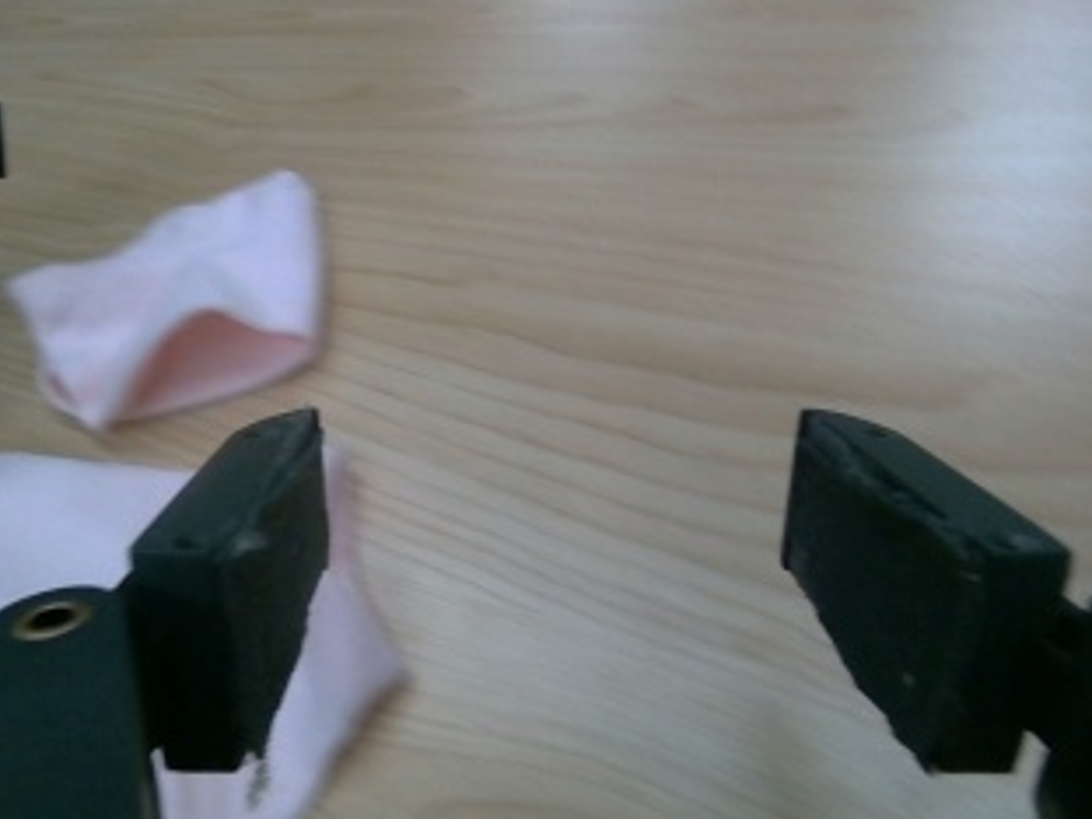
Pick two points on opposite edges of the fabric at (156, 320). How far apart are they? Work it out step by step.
Physical size ≈ 9.3 cm
Edges: (40, 364), (319, 260)
Apparent size = √((319 - 40)² + (364 - 260)²) = 298 px
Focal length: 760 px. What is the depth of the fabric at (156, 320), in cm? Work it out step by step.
Distance from the camera = focal length × physical size / apparent size = 760 × 9.3 / 298 = 23.7 cm
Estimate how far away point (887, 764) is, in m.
0.126
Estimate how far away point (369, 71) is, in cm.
31.3
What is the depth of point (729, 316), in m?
0.191
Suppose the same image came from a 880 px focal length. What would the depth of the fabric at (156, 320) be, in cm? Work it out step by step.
Distance from the camera = focal length × physical size / apparent size = 880 × 9.3 / 298 = 27.5 cm
